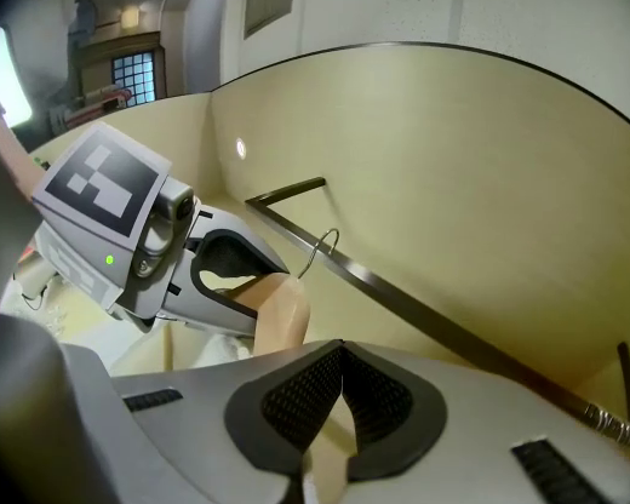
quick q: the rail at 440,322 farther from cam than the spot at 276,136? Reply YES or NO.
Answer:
NO.
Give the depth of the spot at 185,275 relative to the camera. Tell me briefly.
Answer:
12cm, roughly.
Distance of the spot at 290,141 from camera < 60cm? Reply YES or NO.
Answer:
YES.
